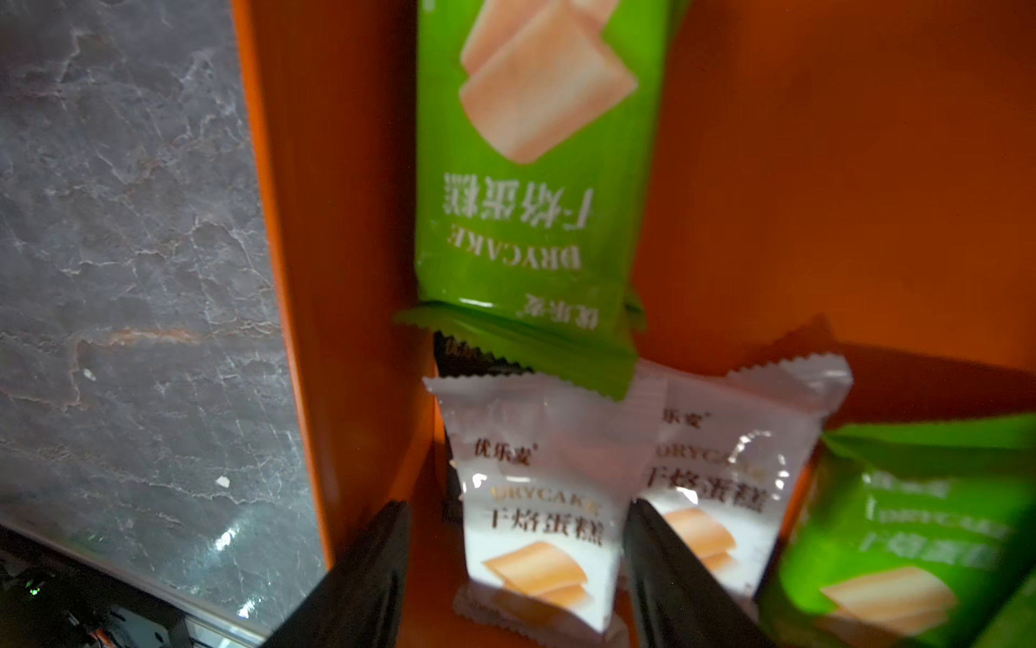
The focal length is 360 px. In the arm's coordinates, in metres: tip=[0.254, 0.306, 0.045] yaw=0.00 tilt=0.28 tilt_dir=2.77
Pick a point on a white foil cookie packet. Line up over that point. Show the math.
White foil cookie packet: pixel (552, 449)
Where the gripper would land: (514, 524)
Gap right in the picture ≈ 0.009 m
Gap up in the picture ≈ 0.021 m
Picture right, in the arm's axes = (cos(yaw), sin(yaw)) = (cos(0.00), sin(0.00)) = (1.000, 0.000)
Picture up, in the arm's axes = (-sin(yaw), cos(yaw)) = (0.000, 1.000)
Move = gap right × picture right + gap up × picture up = 0.009 × (1.000, 0.000) + 0.021 × (0.000, 1.000) = (0.009, 0.021) m
New position = tip + move = (0.254, 0.306) + (0.009, 0.021) = (0.263, 0.327) m
Distance to move = √(0.009² + 0.021²) = 0.023 m
Already lined up (within 0.02 m)? 0.023 ≥ 0.02, so no
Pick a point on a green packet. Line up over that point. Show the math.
Green packet: pixel (537, 75)
Where the gripper would land: (514, 524)
Gap right in the picture ≈ 0.004 m
Gap up in the picture ≈ 0.094 m
Picture right, in the arm's axes = (cos(yaw), sin(yaw)) = (cos(0.00), sin(0.00)) = (1.000, 0.000)
Picture up, in the arm's axes = (-sin(yaw), cos(yaw)) = (0.000, 1.000)
Move = gap right × picture right + gap up × picture up = 0.004 × (1.000, 0.000) + 0.094 × (0.000, 1.000) = (0.004, 0.094) m
New position = tip + move = (0.254, 0.306) + (0.004, 0.094) = (0.258, 0.400) m
Distance to move = √(0.004² + 0.094²) = 0.094 m
Already lined up (within 0.02 m)? 0.094 ≥ 0.02, so no
